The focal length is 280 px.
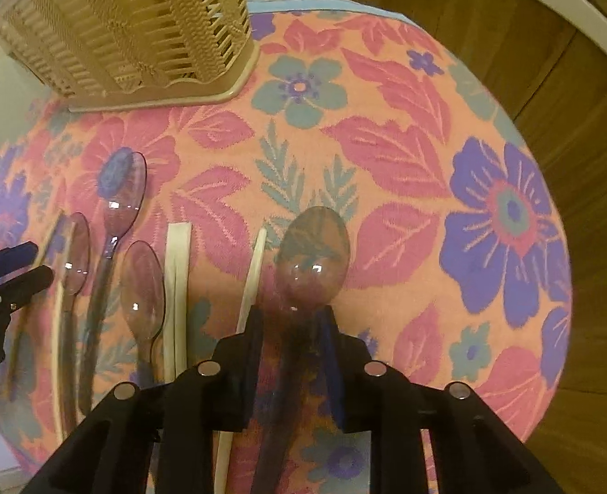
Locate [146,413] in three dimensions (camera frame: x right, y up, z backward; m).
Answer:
(-0.044, -0.047, -0.060)

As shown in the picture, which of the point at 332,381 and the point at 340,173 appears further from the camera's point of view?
the point at 340,173

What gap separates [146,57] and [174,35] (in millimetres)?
28

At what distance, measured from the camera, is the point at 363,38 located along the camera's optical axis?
6.77 inches

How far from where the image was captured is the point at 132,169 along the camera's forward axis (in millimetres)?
153

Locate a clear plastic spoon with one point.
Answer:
(312, 252)

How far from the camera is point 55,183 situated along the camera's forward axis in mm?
156

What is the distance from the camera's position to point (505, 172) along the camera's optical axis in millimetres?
142

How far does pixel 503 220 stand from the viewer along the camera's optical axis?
13.5 cm

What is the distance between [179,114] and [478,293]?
0.699 ft

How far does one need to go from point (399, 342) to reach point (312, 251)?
0.061 metres

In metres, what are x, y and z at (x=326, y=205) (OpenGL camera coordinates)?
(0.012, 0.021, -0.141)

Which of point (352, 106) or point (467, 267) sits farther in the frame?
point (352, 106)

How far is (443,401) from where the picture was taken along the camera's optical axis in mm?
64

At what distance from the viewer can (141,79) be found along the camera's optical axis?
138 mm

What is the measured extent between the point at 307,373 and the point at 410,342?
0.170ft

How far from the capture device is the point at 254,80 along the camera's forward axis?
165mm
